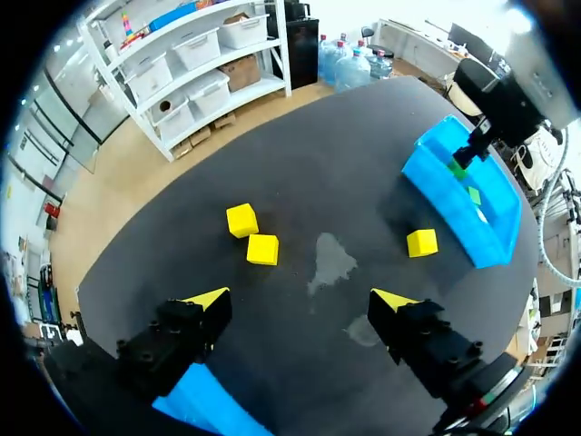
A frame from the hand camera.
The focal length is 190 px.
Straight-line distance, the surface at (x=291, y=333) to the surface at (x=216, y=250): 5.7 inches.
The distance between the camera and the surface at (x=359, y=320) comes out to 8.0 inches.
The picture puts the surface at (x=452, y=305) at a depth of 7.7 inches.
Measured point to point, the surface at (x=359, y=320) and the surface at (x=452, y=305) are 6.1 inches apart.
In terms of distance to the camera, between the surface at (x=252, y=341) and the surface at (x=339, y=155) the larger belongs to the surface at (x=339, y=155).
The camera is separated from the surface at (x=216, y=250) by 9.3 inches.
